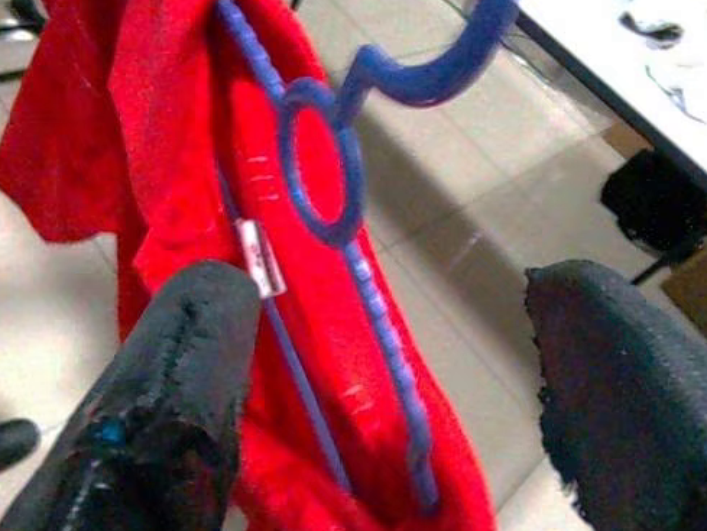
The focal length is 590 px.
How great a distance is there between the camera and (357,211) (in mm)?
125

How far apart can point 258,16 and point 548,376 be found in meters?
0.159

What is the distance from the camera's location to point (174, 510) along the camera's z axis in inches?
2.53

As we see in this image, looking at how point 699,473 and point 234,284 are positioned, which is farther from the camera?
point 234,284

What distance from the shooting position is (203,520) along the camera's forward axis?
0.221ft

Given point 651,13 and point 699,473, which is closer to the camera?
point 699,473

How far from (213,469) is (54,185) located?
1.300ft

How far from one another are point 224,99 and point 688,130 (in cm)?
62.7

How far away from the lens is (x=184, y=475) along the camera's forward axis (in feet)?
0.211

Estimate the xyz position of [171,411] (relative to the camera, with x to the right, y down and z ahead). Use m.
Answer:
(-0.020, 0.016, 0.063)

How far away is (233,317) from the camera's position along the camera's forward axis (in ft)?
0.270

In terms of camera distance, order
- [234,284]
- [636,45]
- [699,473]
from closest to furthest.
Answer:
[699,473], [234,284], [636,45]

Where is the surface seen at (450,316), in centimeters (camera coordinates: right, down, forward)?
(21.1, 10.9, 125.7)

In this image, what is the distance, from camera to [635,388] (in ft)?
0.226

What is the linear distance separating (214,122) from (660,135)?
0.580m

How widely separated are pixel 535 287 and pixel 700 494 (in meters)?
0.045

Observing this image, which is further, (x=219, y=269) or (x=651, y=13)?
(x=651, y=13)

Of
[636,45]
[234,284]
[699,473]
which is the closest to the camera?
[699,473]

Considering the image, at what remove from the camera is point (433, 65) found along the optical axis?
0.264ft

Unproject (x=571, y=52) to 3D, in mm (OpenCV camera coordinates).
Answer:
(255, -248, 657)

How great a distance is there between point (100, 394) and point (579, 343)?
0.207ft

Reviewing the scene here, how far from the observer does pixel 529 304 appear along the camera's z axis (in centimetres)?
10.2

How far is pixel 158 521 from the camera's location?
64 mm
